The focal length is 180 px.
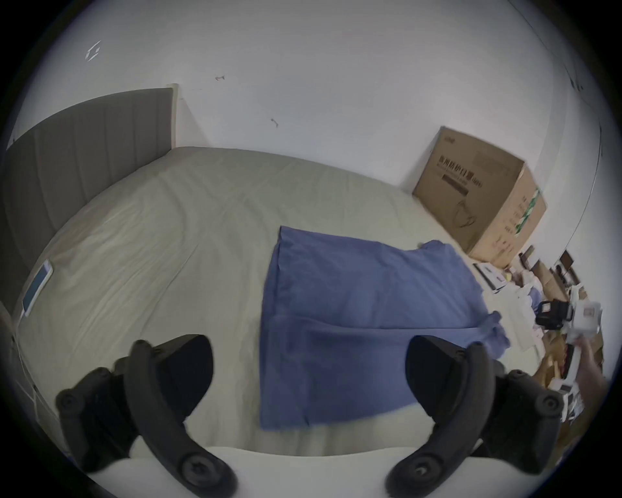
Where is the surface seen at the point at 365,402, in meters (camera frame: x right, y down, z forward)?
(0.072, 0.201, 0.181)

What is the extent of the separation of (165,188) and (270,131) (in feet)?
2.041

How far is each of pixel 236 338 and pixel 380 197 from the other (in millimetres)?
757

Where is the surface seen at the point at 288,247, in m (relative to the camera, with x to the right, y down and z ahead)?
(-0.044, -0.004, 0.356)

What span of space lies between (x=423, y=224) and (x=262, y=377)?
766 millimetres

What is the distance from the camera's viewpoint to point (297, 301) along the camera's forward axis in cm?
27.5

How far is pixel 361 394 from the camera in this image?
18.9 cm

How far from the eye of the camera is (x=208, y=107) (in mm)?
675

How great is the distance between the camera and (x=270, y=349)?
21.1 cm

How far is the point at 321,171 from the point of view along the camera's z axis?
2.639ft

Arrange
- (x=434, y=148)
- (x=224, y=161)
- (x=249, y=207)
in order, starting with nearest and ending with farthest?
(x=249, y=207) → (x=224, y=161) → (x=434, y=148)

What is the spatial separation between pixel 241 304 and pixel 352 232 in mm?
325

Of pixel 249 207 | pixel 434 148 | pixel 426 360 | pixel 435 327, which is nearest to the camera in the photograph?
pixel 426 360

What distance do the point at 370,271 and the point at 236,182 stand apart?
0.474 metres

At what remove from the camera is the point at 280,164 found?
0.752 meters

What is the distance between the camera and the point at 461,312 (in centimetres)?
34.4

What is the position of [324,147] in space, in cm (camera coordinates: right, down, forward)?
(6.7, -54.9, 88.5)

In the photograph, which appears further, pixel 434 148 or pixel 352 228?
pixel 434 148

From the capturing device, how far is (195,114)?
2.250 ft

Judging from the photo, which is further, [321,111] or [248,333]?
[321,111]

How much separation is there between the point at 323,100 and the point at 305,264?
33.75 inches

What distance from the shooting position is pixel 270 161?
768 millimetres

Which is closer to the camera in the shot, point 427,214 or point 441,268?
point 441,268
